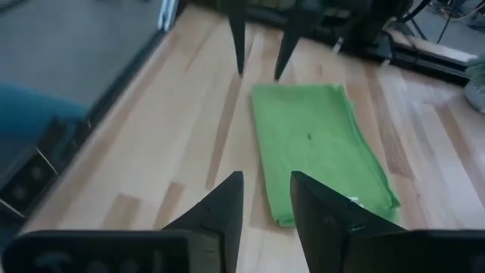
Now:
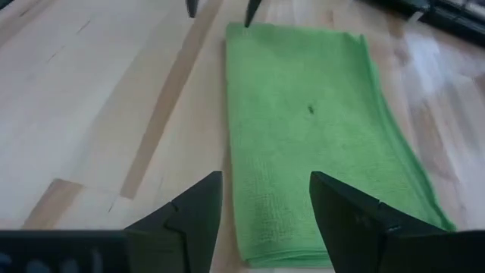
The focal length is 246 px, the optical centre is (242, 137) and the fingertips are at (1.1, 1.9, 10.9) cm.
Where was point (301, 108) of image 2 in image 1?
[303, 136]
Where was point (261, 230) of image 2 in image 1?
[285, 205]
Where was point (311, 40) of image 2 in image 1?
[306, 92]
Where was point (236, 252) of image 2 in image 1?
[271, 217]
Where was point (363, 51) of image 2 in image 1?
[341, 97]
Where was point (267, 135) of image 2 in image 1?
[283, 153]
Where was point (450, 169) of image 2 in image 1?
[410, 171]
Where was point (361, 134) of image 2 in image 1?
[342, 150]
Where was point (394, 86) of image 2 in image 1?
[369, 114]
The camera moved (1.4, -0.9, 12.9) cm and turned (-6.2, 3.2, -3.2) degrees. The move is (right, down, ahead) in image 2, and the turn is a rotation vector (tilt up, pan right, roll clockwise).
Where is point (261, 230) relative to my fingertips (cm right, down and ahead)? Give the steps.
Match in image 1: (285, 205)
Lens distortion: small
Without the rotation = (285, 205) rotated by (6.2, -3.2, 3.2) degrees = (267, 178)
Parallax in y = 178 - 230 = -52 px
Pixels from centre = 178 - 137 = 41 px
Depth = (focal length × move down - pixels from centre × move ahead) / parallax = (246 × (-0.9) - 41 × 12.9) / (-52) = (-221.4 - 528.9) / (-52) = -750.3 / (-52) = 14.4 cm
Right of the camera = (x - centre x) × depth / focal length = (261 - 242) × 14.4 / 246 = 1.1 cm
Down from the camera = (y - centre y) × depth / focal length = (230 - 137) × 14.4 / 246 = 5.4 cm
From the fingertips = (right, down, depth) - fingertips = (1.1, 5.4, 14.4) - (1.1, 1.9, 10.9) = (0.0, 3.5, 3.5) cm
Would closing now pinch that exact spot? no
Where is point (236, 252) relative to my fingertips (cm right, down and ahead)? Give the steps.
Match in image 1: (271, 217)
Lens distortion: small
Without the rotation = (271, 217) rotated by (6.2, -3.2, 3.2) degrees = (253, 189)
Parallax in y = 189 - 252 = -63 px
Pixels from centre = 189 - 137 = 52 px
Depth = (focal length × move down - pixels from centre × move ahead) / parallax = (246 × (-0.9) - 52 × 12.9) / (-63) = (-221.4 - 670.8) / (-63) = -892.2 / (-63) = 14.2 cm
Right of the camera = (x - centre x) × depth / focal length = (236 - 242) × 14.2 / 246 = -0.3 cm
Down from the camera = (y - centre y) × depth / focal length = (252 - 137) × 14.2 / 246 = 6.6 cm
From the fingertips = (right, down, depth) - fingertips = (-0.3, 6.6, 14.2) - (1.1, 1.9, 10.9) = (-1.4, 4.7, 3.3) cm
Would closing now pinch that exact spot? no
